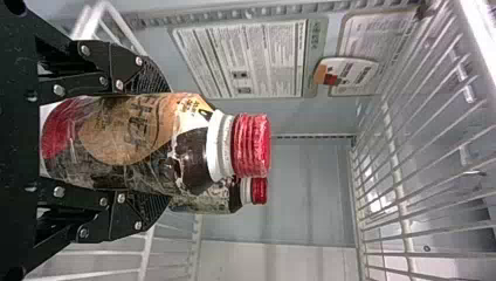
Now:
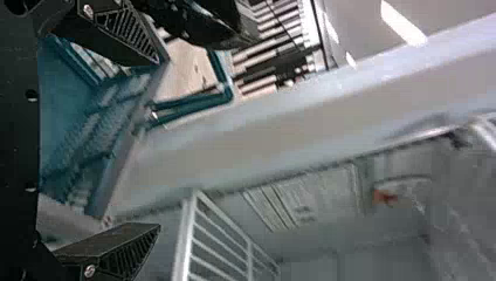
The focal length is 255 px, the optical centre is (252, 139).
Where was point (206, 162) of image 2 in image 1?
out of view
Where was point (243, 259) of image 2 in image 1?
hidden
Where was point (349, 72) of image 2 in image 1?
out of view
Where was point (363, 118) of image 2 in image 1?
out of view
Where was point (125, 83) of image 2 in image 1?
out of view
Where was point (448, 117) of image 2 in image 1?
out of view
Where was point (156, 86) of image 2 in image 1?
out of view
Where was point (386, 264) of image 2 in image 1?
[310, 155]
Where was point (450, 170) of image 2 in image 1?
[401, 55]
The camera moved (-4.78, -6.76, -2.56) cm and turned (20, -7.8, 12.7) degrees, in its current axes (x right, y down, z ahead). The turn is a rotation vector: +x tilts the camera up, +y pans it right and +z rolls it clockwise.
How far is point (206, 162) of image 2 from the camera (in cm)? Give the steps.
Same point in image 1: out of view, so can't triangulate
Depth by eye ≈ 27.6 cm
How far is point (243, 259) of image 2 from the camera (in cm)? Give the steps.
Same point in image 1: hidden, so can't triangulate
Depth by eye ≈ 36.6 cm
